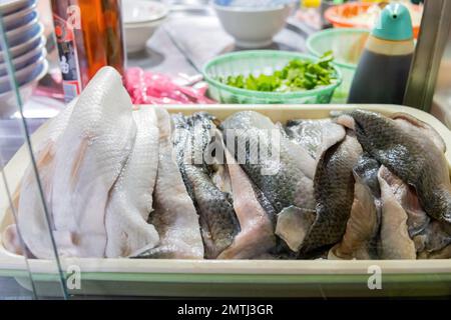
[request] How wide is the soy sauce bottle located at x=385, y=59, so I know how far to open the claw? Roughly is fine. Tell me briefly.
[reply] About 0.07 m across.
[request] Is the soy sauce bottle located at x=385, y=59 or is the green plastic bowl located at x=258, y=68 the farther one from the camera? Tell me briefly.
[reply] The green plastic bowl is farther.
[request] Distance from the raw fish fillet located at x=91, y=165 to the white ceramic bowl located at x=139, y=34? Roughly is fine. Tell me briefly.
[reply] My estimate is 0.52 m.
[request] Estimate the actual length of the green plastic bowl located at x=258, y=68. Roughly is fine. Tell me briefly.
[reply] 0.22 m end to end.
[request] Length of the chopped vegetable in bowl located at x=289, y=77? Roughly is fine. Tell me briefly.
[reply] Looks like 0.18 m.
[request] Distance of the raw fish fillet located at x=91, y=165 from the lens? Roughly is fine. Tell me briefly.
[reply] About 0.79 m.
